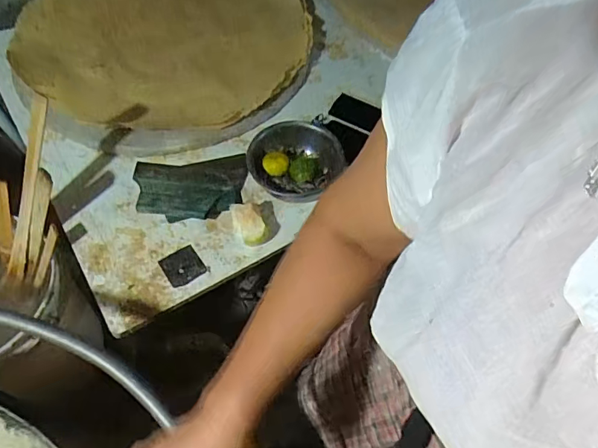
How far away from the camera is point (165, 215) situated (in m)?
0.791

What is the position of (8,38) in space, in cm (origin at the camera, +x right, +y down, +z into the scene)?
(-63.2, -40.3, 100.5)

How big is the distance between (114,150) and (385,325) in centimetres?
70.5

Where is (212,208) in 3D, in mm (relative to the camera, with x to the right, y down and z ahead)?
(-149, -27, 798)

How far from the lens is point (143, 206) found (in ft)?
2.582

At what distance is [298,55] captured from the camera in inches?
53.13

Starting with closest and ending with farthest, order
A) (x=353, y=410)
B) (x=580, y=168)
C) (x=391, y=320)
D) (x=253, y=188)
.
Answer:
(x=580, y=168) < (x=391, y=320) < (x=353, y=410) < (x=253, y=188)

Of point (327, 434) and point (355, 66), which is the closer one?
point (327, 434)

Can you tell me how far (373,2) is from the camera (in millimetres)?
1100

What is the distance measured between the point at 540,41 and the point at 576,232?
0.083 m

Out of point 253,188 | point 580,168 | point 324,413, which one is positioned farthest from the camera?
point 253,188

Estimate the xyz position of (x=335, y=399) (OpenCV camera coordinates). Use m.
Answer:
(0.053, 0.258, 0.685)

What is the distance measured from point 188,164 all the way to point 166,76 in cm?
26.3

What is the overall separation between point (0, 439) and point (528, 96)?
21.09 inches

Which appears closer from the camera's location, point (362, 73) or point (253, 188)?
point (253, 188)

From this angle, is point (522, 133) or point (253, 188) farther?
point (253, 188)

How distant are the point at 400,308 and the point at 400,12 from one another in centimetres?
104.8

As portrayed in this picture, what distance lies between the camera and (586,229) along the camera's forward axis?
0.202m

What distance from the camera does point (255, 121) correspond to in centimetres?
91.5

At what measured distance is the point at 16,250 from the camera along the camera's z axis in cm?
81.1

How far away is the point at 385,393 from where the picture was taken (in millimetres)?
534

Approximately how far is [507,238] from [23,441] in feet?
1.574

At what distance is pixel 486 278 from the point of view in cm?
24.4
